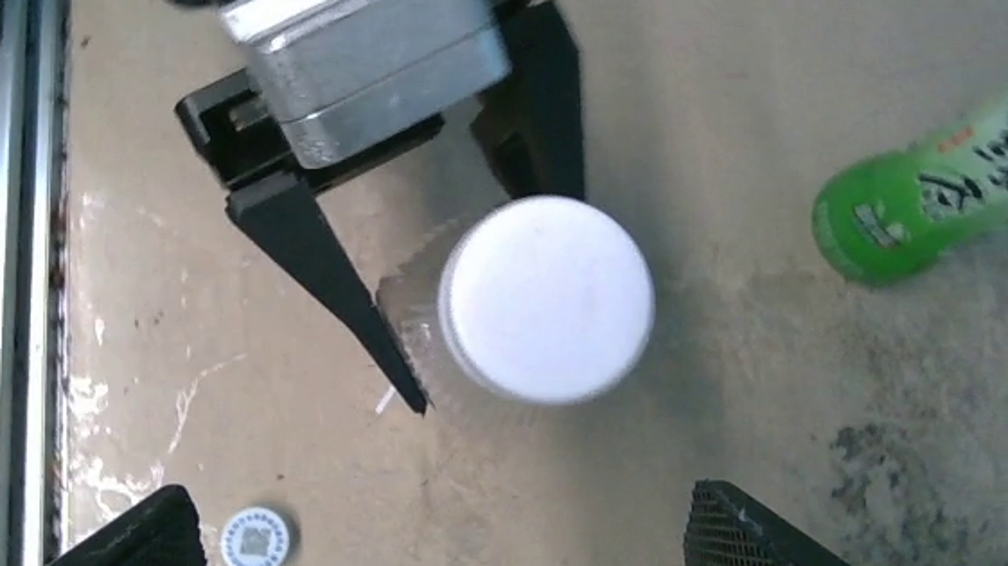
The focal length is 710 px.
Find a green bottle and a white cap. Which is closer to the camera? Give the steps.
Green bottle: at (902, 207), depth ≈ 33.4 cm
White cap: at (547, 302), depth ≈ 13.0 cm
Depths: 13.0 < 33.4
Closer to the camera: white cap
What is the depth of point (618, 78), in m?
0.40
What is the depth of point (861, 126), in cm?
42.0
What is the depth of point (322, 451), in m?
0.33
